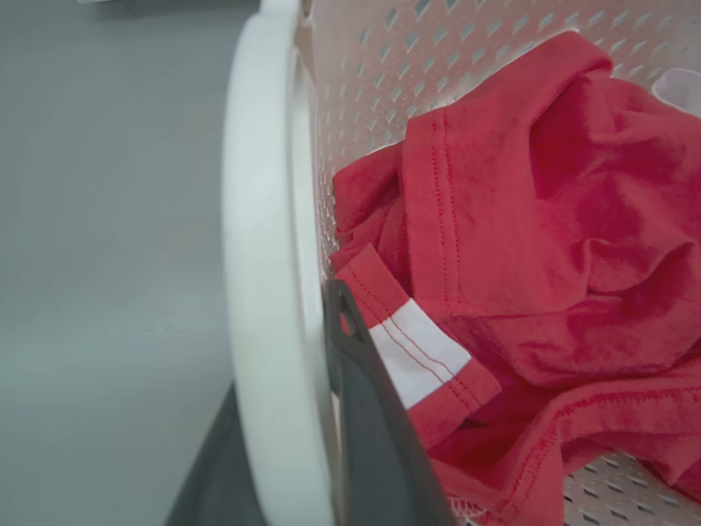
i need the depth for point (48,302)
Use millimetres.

approximately 317 millimetres

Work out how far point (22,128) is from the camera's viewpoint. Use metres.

approximately 0.345 metres

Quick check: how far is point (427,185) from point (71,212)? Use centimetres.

approximately 38.3 centimetres

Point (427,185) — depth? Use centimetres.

approximately 13.3 centimetres

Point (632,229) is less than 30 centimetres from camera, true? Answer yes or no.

yes

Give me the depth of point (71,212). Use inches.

approximately 13.5 inches

